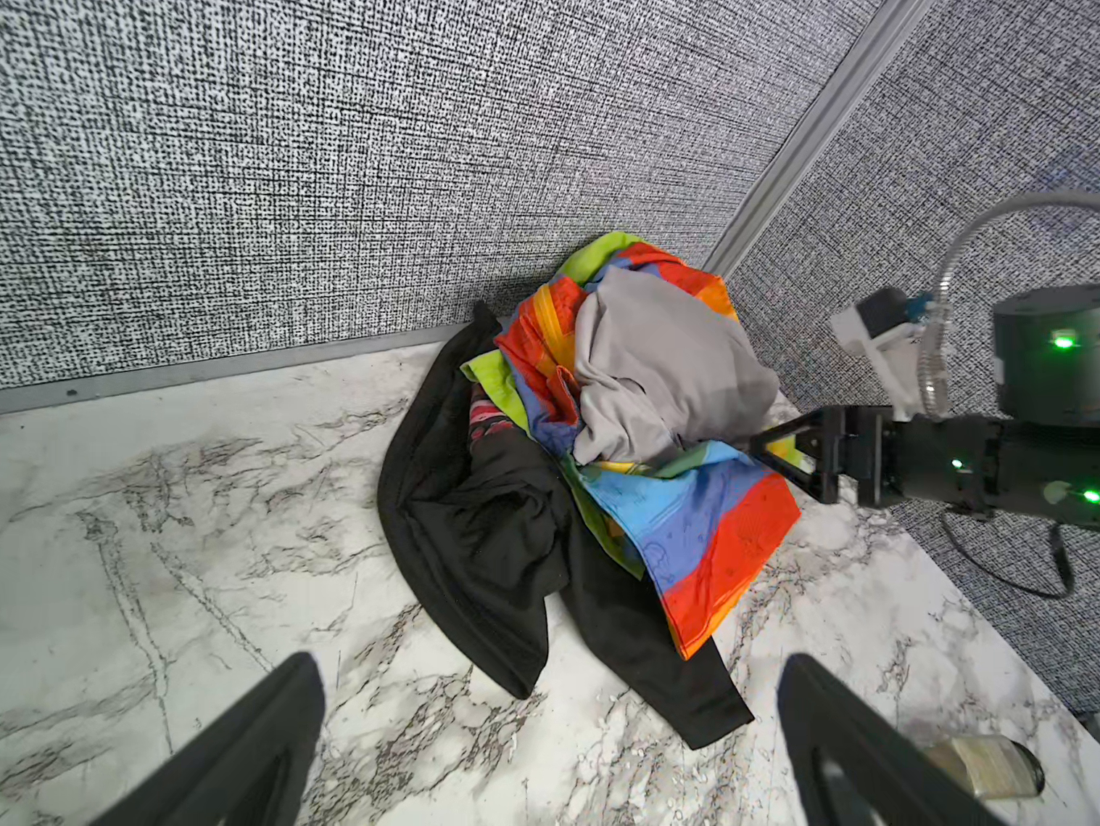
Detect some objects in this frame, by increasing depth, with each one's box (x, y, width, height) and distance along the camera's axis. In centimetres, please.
1. black cloth garment: [378, 303, 375, 446], 34.9 cm
2. rainbow striped cloth: [487, 232, 312, 426], 36.4 cm
3. gray cloth: [574, 267, 204, 198], 40.1 cm

